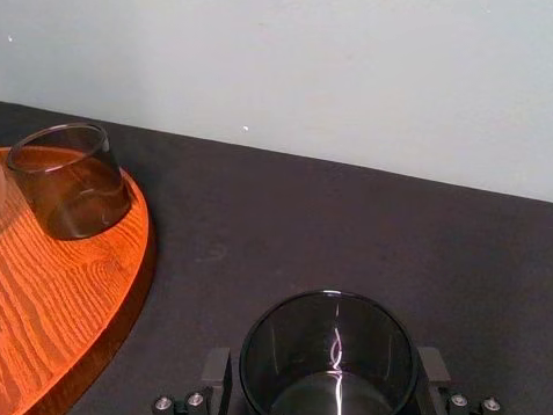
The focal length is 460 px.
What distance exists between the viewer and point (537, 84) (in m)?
0.287

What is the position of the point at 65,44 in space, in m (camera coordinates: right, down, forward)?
(-0.216, -0.167, 0.489)

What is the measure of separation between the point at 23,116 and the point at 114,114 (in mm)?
128

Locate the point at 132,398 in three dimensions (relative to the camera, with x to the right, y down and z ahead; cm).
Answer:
(-7.1, 9.5, 22.7)

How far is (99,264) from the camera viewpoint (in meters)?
0.308

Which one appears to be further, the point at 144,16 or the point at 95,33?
the point at 95,33

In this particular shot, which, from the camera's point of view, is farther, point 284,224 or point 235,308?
point 284,224

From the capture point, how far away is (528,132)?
305mm

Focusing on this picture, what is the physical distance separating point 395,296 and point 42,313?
0.210 meters

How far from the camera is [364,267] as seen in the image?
28.0 centimetres

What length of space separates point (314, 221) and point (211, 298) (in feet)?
0.305

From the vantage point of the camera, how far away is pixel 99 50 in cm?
46.9

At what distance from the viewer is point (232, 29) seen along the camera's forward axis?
37.8cm

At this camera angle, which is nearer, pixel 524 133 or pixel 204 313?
pixel 204 313

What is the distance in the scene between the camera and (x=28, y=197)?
1.053 ft

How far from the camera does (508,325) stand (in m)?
0.232

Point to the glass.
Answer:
(328,340)

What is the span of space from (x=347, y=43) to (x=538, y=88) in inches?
5.31
